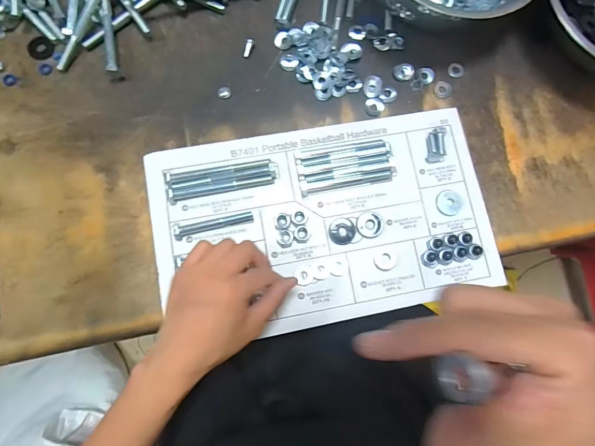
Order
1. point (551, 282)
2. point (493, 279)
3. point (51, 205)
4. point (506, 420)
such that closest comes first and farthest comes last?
point (506, 420), point (493, 279), point (51, 205), point (551, 282)

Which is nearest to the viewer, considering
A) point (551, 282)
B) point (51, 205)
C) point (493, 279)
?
point (493, 279)

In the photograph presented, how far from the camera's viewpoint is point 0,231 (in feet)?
1.344

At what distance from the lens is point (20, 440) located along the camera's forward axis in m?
0.974

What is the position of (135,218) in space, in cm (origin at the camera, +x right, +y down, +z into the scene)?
(-18.0, -0.5, 40.1)

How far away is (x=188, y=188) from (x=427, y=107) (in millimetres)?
304

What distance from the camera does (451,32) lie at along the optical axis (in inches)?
16.56

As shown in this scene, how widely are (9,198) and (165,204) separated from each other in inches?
6.91

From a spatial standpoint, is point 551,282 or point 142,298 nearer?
point 142,298

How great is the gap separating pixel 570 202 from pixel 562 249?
888mm

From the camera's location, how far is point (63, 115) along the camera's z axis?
1.411 feet

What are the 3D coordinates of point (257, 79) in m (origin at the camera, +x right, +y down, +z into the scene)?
(-0.047, -0.177, 0.425)

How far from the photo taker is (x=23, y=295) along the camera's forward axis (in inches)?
15.57

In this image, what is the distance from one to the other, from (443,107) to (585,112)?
0.597ft

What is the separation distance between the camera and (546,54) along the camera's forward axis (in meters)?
0.416

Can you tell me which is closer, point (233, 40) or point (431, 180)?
point (431, 180)

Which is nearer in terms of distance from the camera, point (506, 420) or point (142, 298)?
point (506, 420)

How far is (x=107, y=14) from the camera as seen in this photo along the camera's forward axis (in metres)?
0.430

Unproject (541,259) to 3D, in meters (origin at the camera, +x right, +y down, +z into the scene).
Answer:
(0.871, 0.132, 1.121)

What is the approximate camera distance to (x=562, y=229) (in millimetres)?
377

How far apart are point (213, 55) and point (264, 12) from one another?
85mm

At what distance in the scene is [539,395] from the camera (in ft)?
0.424

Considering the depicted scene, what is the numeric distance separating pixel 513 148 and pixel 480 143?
41mm
